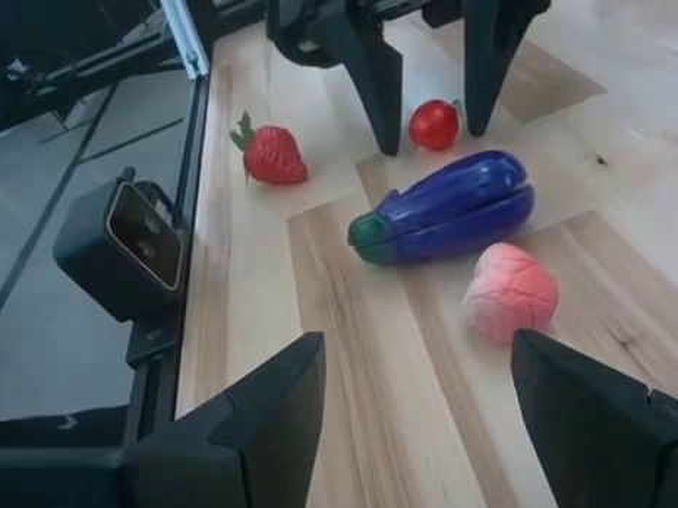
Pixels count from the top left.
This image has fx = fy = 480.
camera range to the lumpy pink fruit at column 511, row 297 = 143 mm
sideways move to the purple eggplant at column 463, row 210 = Right by 22 mm
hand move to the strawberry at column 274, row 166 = Left by 66 mm, up by 15 mm, forward by 166 mm
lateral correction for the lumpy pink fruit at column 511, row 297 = Right
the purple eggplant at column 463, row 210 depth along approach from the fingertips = 77 mm
